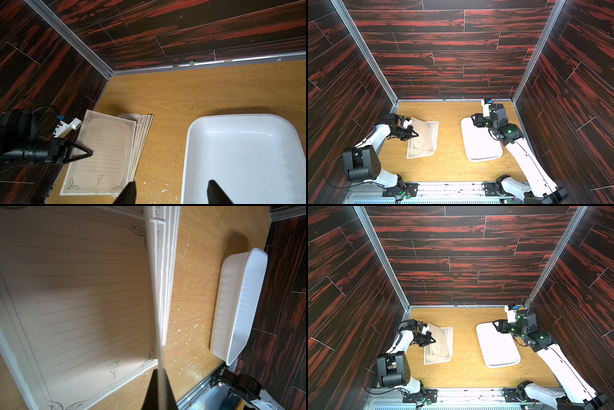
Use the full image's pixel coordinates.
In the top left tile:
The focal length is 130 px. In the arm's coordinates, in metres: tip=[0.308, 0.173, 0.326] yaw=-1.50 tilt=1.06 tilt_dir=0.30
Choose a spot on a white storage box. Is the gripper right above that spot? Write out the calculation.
White storage box: pixel (189, 143)
Spot straight below the gripper: (213, 197)
Offset right in the picture ≈ -0.039 m
Offset up in the picture ≈ 0.120 m
Picture right, in the arm's axes = (cos(yaw), sin(yaw)) = (cos(-1.50), sin(-1.50)) = (0.071, -0.997)
Picture up, in the arm's axes = (-sin(yaw), cos(yaw)) = (0.997, 0.071)
Move = offset right × picture right + offset up × picture up = -0.039 × (0.071, -0.997) + 0.120 × (0.997, 0.071) = (0.117, 0.047) m
New position = tip + move = (0.308, 0.173) + (0.117, 0.047) = (0.425, 0.220) m
Length of the move = √(0.117² + 0.047²) = 0.126 m
Lined up (within 0.02 m)? 0.126 ≥ 0.02, so no
